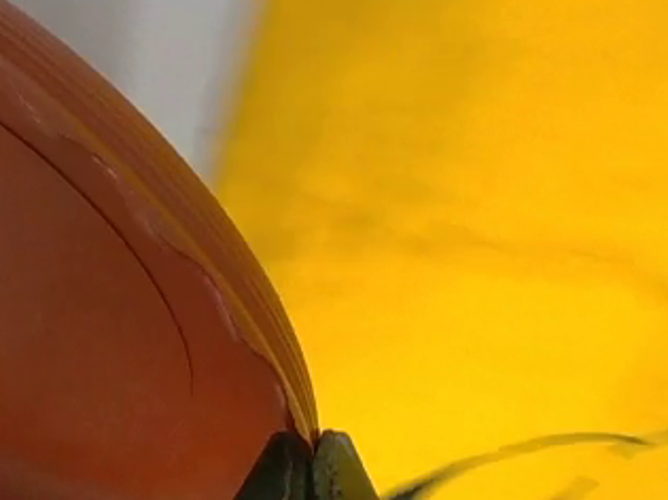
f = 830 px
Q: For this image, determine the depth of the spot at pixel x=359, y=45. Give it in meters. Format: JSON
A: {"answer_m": 0.248}
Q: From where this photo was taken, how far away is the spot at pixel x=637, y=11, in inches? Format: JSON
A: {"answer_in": 9.8}
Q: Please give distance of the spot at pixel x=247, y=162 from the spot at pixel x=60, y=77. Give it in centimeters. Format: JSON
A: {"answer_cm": 14.5}
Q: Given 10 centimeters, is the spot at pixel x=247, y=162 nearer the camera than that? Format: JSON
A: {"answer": false}
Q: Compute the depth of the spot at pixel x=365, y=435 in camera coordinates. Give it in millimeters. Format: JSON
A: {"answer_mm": 299}
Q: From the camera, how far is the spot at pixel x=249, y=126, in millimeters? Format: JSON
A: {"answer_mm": 254}
